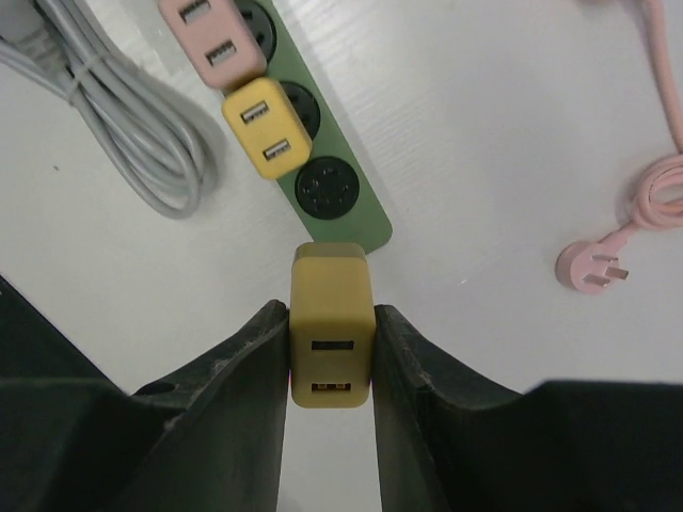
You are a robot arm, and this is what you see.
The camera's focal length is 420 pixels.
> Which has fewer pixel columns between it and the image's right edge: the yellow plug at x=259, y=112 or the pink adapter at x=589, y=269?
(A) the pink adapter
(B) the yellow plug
A
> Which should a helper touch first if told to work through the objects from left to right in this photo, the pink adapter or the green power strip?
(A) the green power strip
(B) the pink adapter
A
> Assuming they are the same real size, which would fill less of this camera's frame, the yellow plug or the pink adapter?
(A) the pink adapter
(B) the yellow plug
A
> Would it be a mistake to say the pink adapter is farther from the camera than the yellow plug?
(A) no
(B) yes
A
